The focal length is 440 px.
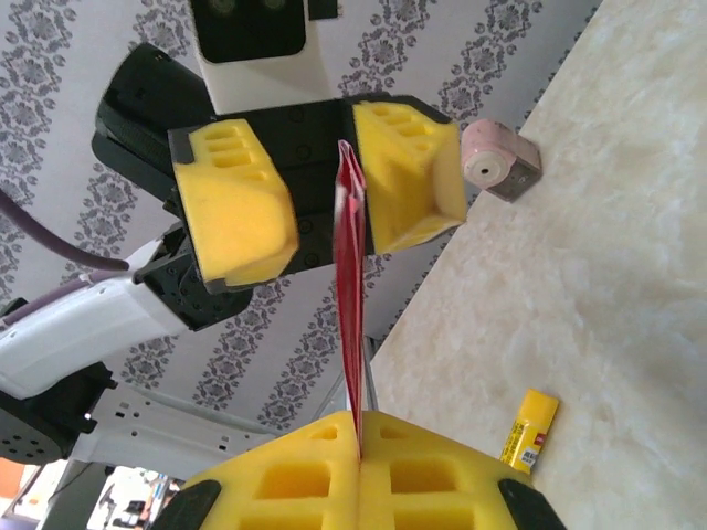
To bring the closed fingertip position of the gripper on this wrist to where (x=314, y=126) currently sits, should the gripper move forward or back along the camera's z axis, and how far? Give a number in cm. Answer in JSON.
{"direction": "forward", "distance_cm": 8.3}

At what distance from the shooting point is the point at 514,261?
0.48 meters

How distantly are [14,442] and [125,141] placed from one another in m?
0.30

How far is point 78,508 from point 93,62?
870 mm

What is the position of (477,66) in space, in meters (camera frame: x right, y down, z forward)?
(0.178, -0.291, 0.619)

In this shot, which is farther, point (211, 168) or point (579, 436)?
point (579, 436)

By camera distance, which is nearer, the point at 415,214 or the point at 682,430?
the point at 415,214

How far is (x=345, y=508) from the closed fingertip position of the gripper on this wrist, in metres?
0.04

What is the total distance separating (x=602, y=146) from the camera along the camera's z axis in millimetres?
424

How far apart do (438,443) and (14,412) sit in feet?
1.34

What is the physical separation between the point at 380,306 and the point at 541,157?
1.224 ft

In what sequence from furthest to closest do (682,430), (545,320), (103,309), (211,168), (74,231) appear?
1. (74,231)
2. (545,320)
3. (103,309)
4. (682,430)
5. (211,168)

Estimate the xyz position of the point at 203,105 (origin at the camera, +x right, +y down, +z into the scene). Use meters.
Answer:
(-0.080, -0.088, 0.231)

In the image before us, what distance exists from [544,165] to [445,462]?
0.50 meters

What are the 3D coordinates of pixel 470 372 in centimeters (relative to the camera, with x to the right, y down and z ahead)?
(12.7, 11.2, 47.3)

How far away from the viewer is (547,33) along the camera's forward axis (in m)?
0.61

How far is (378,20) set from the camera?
583 mm

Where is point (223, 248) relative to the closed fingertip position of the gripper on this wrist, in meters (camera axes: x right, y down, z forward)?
(-0.035, -0.041, 0.021)

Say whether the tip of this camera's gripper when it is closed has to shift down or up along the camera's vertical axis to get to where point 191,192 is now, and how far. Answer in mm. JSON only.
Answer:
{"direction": "up", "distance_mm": 56}

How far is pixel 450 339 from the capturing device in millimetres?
536

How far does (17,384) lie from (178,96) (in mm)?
278

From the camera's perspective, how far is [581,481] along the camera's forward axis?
12.02 inches

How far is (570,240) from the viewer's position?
0.41 meters

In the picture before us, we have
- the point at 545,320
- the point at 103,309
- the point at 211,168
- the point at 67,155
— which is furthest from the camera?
the point at 67,155

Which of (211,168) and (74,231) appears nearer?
(211,168)

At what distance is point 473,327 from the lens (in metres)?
0.50

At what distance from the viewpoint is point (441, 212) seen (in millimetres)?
121
